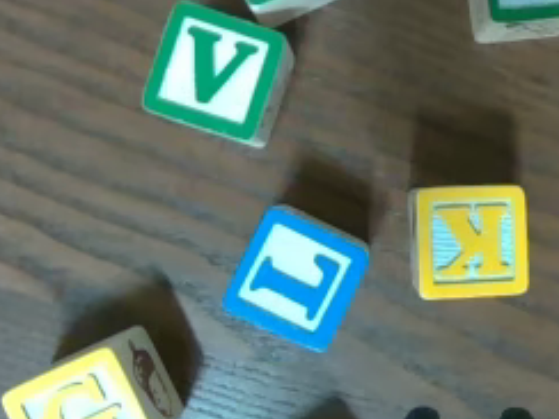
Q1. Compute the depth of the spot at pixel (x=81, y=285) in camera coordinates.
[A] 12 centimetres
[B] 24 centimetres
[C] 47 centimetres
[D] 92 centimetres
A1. [B] 24 centimetres

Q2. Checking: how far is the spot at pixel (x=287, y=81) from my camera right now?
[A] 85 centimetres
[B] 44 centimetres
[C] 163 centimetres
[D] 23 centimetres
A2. [D] 23 centimetres

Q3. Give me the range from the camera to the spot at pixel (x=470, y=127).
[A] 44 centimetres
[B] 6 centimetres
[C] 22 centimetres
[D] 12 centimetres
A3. [C] 22 centimetres

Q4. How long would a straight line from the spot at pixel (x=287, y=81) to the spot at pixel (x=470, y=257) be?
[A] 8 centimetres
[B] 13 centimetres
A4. [A] 8 centimetres

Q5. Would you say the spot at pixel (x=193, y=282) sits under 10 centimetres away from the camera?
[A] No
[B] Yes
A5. [A] No

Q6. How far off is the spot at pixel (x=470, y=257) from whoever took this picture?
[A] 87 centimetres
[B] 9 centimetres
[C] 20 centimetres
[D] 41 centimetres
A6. [C] 20 centimetres

